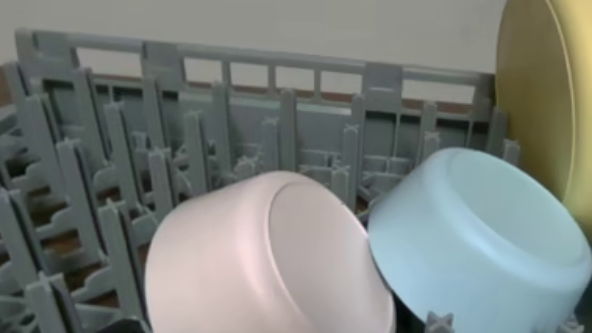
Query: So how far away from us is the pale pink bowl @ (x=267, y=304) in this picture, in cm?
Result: Around 18.1 centimeters.
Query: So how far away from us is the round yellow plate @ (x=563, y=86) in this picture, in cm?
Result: Around 24.7 centimeters.
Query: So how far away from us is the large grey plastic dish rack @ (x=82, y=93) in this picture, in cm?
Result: Around 45.7 centimeters.
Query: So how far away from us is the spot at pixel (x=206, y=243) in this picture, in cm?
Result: Around 19.8 centimeters.
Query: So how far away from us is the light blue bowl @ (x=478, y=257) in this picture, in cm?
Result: Around 20.4 centimeters.
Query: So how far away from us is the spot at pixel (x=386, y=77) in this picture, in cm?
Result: Around 42.2 centimeters.
